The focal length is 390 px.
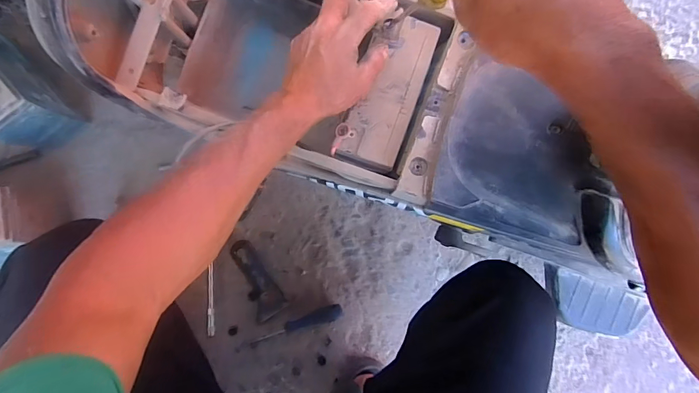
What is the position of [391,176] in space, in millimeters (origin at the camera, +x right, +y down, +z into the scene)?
(50, -23, 468)

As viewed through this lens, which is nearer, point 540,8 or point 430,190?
point 540,8

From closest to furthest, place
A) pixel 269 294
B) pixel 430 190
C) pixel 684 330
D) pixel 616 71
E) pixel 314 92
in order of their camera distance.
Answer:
1. pixel 616 71
2. pixel 684 330
3. pixel 314 92
4. pixel 430 190
5. pixel 269 294

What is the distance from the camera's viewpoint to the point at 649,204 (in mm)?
225

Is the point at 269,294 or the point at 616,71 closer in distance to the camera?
the point at 616,71

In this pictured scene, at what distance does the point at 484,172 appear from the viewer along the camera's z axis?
0.435 meters

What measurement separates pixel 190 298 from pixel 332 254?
25.7 cm

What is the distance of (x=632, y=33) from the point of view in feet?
0.704

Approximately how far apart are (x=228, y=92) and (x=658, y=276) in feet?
1.931

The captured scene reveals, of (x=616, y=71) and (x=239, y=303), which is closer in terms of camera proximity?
(x=616, y=71)

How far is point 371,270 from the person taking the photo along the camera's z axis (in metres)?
0.733

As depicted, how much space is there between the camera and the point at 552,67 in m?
0.230

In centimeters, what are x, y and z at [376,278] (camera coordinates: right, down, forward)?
(5.0, 15.2, 73.2)

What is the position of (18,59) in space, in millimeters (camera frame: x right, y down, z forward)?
(-502, -208, 597)

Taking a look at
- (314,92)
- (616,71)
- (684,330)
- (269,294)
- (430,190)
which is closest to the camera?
(616,71)

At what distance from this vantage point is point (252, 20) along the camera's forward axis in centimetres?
59.2

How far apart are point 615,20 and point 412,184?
25.7cm

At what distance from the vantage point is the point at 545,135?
399 millimetres

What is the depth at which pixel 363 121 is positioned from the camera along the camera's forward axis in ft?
1.508

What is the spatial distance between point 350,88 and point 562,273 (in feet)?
1.470

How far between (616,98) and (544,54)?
1.82 inches

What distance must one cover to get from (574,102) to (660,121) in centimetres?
4.2

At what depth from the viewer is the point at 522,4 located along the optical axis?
0.228 m
